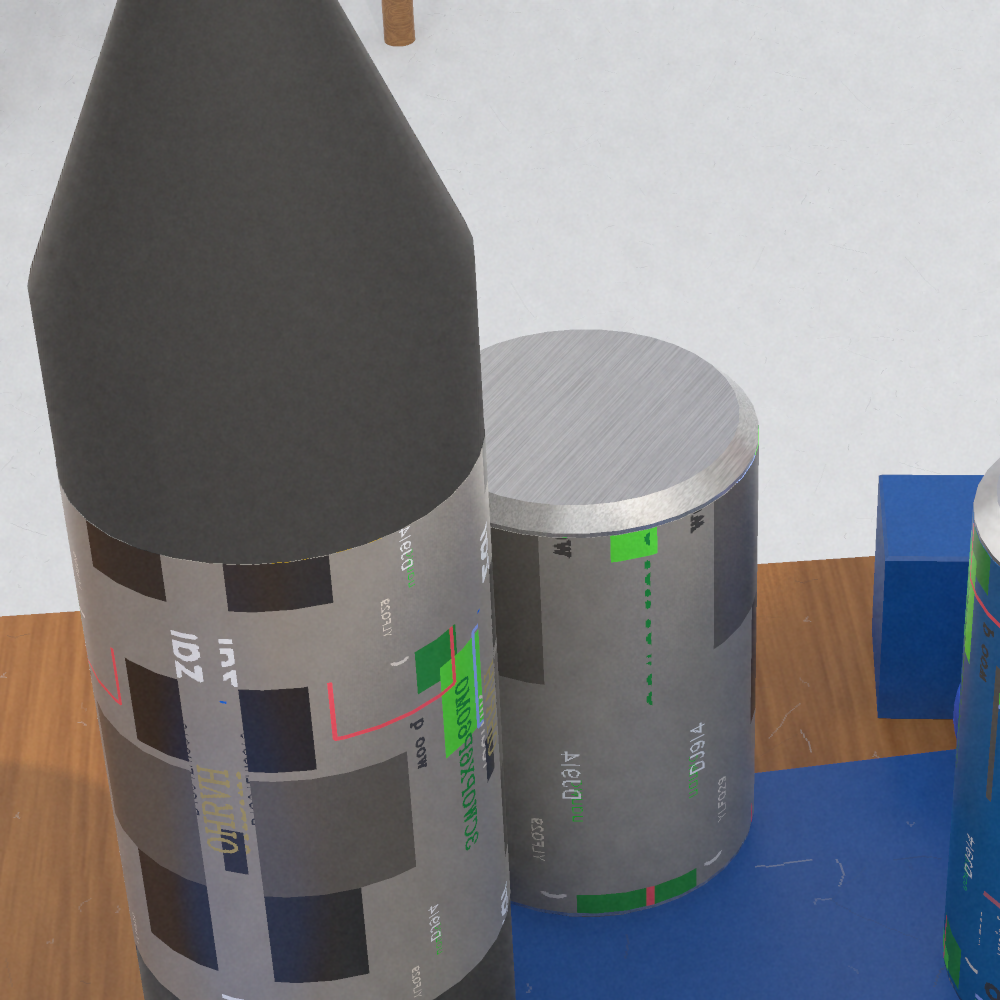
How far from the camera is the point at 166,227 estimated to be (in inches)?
16.86

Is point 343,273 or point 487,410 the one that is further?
point 487,410

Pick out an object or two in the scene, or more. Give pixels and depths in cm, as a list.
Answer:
- can (621, 615): 54.3 cm

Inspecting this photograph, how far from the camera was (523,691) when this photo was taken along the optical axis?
55.6 cm

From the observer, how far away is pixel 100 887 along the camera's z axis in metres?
0.61

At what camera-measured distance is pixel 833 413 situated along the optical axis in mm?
1916

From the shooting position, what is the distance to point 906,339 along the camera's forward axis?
1.99m

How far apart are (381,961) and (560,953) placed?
86 mm

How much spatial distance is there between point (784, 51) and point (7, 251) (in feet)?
2.33

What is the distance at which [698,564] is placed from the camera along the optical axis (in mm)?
545

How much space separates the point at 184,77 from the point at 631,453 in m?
0.15

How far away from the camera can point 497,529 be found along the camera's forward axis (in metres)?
0.54

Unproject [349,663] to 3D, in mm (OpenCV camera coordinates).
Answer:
(-26, 28, 467)

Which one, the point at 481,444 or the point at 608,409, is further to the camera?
the point at 608,409

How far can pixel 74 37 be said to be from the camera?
8.136 feet

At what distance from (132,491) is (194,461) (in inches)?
0.60

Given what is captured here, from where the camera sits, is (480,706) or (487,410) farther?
(487,410)

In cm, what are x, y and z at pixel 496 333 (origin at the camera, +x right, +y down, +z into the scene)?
(-0.3, -12.4, 202.4)
